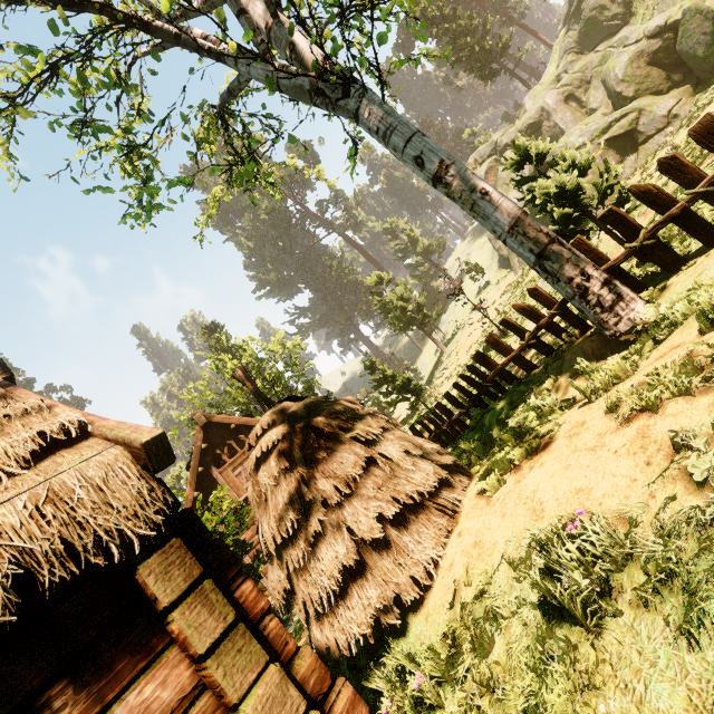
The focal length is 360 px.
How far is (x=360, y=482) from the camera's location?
4.56m

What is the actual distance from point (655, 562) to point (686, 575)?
10.9 inches

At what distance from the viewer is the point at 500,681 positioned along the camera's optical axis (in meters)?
2.44

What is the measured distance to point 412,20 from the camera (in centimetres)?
5106

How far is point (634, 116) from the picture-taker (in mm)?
18609

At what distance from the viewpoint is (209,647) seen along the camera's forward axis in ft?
7.63

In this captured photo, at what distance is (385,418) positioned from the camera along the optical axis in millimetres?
5703

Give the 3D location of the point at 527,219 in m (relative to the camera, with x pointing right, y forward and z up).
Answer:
(2.57, 5.40, 2.08)

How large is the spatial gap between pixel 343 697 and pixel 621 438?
3.02m

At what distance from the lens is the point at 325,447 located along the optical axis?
4.81 metres

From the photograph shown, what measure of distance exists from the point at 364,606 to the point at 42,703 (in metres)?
2.80

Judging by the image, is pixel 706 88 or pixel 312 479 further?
pixel 706 88

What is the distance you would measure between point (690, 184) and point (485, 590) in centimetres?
560

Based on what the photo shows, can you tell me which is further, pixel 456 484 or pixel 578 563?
pixel 456 484

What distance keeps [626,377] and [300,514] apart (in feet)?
13.4

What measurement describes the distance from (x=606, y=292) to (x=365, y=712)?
5.59 metres

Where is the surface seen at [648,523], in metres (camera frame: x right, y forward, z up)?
(1.82, 2.23, -1.04)

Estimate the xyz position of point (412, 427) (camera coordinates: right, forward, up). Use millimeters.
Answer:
(1810, 11703, -2322)

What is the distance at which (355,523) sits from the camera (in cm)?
427

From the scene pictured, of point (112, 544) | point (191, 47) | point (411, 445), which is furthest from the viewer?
point (191, 47)

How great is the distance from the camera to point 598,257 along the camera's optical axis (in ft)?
19.0

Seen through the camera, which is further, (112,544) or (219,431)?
(219,431)

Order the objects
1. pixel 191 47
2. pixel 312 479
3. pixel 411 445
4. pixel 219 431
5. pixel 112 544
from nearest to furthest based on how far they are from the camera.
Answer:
pixel 112 544 < pixel 312 479 < pixel 411 445 < pixel 191 47 < pixel 219 431
